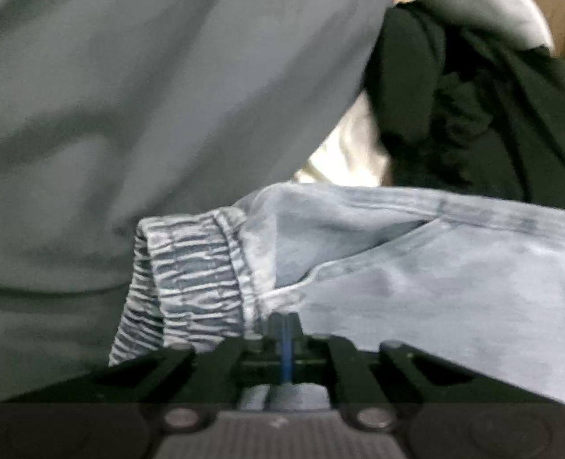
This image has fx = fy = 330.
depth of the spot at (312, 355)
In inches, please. 3.9in
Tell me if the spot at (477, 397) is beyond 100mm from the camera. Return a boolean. False
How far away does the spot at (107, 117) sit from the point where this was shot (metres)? 0.121m
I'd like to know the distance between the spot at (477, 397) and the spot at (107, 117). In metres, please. 0.159m
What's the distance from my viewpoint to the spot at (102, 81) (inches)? 4.4in
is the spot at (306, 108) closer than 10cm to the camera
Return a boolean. False
